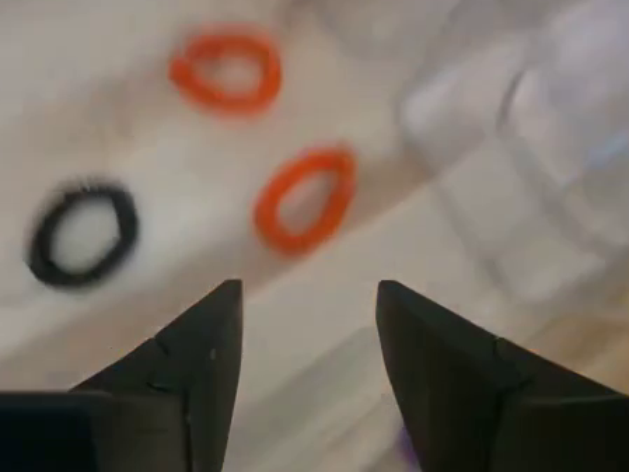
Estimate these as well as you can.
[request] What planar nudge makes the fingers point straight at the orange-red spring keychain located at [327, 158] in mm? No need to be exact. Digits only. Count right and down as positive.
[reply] [17, -8]
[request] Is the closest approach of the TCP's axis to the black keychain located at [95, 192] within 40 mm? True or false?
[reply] False.
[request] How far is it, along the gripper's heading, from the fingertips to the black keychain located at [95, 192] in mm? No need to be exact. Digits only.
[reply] 105
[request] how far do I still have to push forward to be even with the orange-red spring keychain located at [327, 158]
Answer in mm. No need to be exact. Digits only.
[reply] 133
